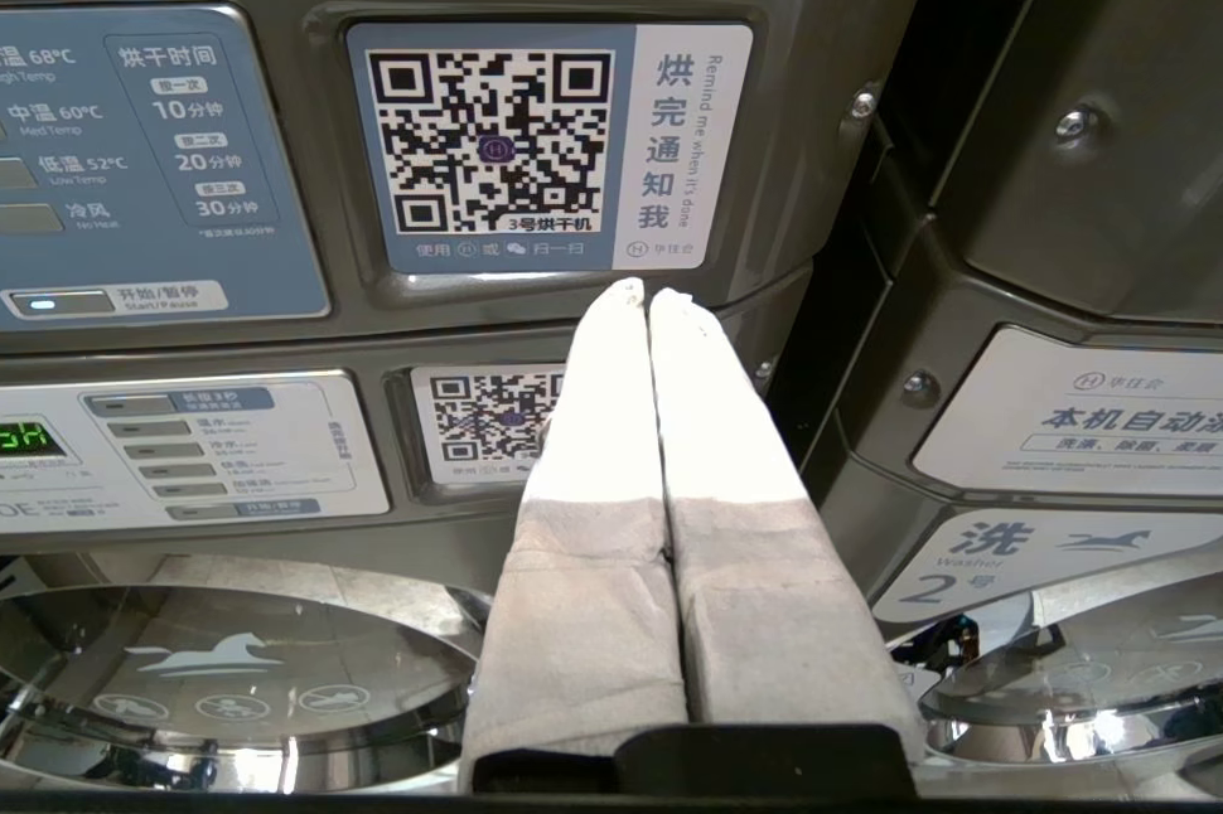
The real-world width of the QR label at (488, 112) is close to 2.6 in.
The QR label at (488, 112) has a depth from the camera of 8.9 in.
